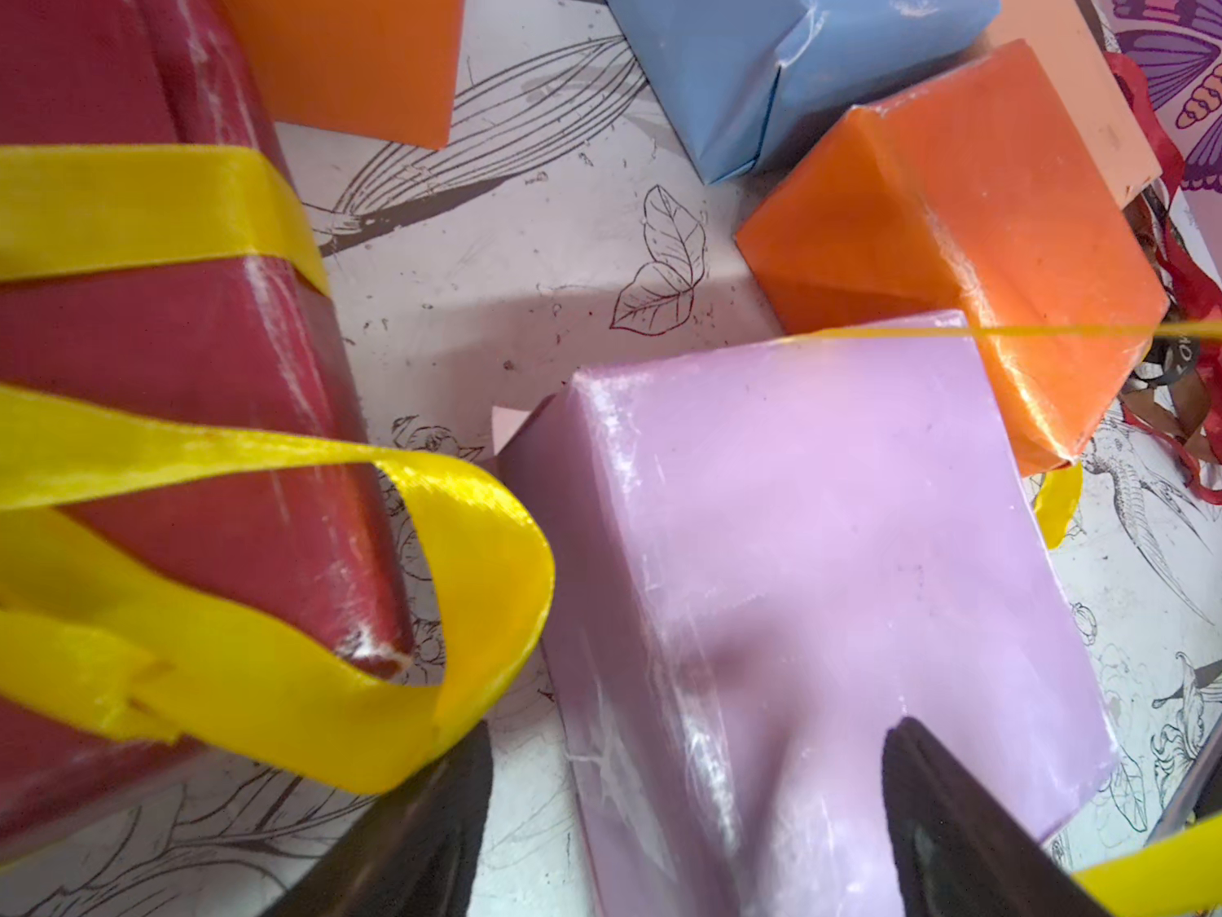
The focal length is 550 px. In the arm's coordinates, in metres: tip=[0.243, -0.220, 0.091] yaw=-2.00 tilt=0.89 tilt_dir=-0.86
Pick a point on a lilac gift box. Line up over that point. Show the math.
Lilac gift box: pixel (807, 584)
Spot straight below the gripper: (680, 743)
Gap right in the image ≈ 0.030 m
Gap up in the image ≈ 0.027 m
Image right, in the arm's axes = (cos(yaw), sin(yaw)) = (cos(-2.00), sin(-2.00)) = (-0.416, -0.909)
Image up, in the arm's axes = (-sin(yaw), cos(yaw)) = (0.909, -0.416)
Move = gap right · image right + gap up · image up = 0.030 · (-0.416, -0.909) + 0.027 · (0.909, -0.416) = (0.012, -0.039) m
Goal = tip + move = (0.243, -0.220) + (0.012, -0.039) = (0.255, -0.259) m
Distance to move = √(0.012² + (-0.039)²) = 0.041 m
Lined up to begin with (within 0.02 m)? 0.041 ≥ 0.02, so no
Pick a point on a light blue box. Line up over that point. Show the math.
Light blue box: pixel (763, 41)
Spot straight below the gripper: (680, 743)
Gap right in the image ≈ 0.036 m
Gap up in the image ≈ 0.193 m
Image right, in the arm's axes = (cos(yaw), sin(yaw)) = (cos(-2.00), sin(-2.00)) = (-0.416, -0.909)
Image up, in the arm's axes = (-sin(yaw), cos(yaw)) = (0.909, -0.416)
Move = gap right · image right + gap up · image up = 0.036 · (-0.416, -0.909) + 0.193 · (0.909, -0.416) = (0.160, -0.113) m
Goal = tip + move = (0.243, -0.220) + (0.160, -0.113) = (0.403, -0.333) m
Distance to move = √(0.160² + (-0.113)²) = 0.196 m
Lined up to begin with (within 0.02 m)? 0.196 ≥ 0.02, so no
